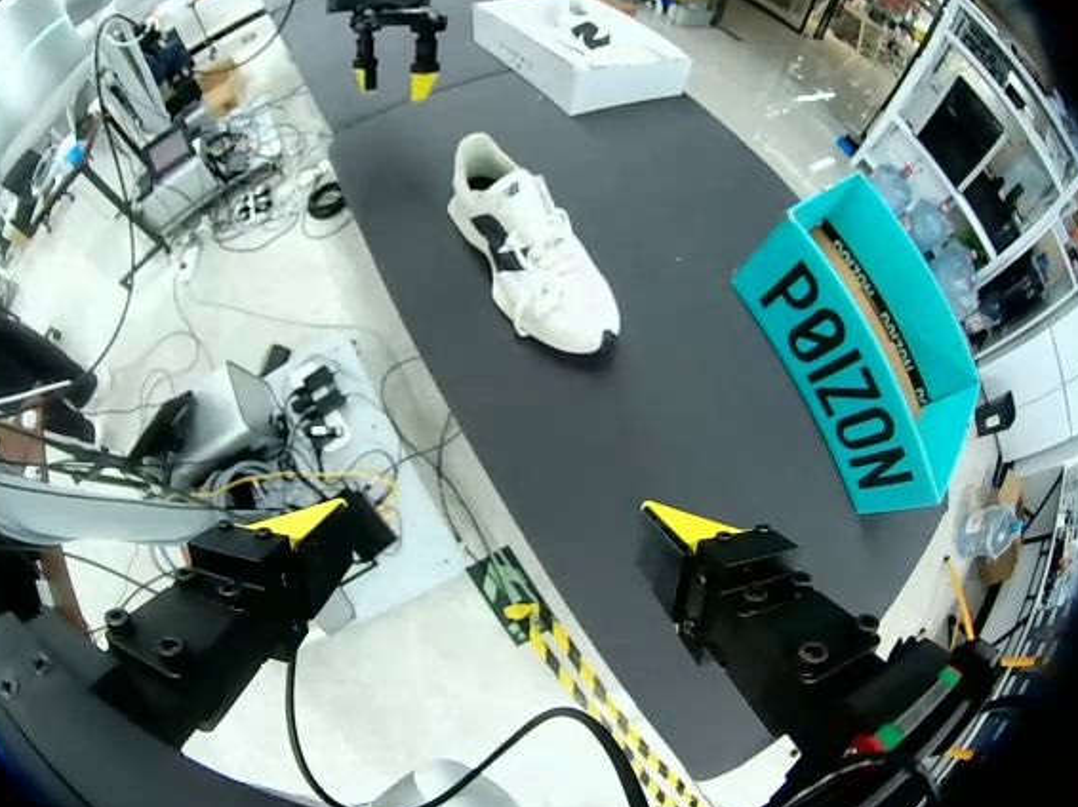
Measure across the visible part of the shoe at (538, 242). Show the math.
True size ~ 10.5 cm
Endpoints: (489, 272), (570, 224)
Apparent size = sqrt((570 - 489)**2 + (272 - 224)**2) = 94 px
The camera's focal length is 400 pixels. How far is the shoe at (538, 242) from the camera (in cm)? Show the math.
Distance from the camera = focal length * true size / apparent size = 400 * 10.5 / 94 = 44.7 cm
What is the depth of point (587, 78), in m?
0.52
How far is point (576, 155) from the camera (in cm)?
55.7
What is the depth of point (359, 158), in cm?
57.0
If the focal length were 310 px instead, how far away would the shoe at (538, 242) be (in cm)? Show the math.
Distance from the camera = focal length * true size / apparent size = 310 * 10.5 / 94 = 34.6 cm
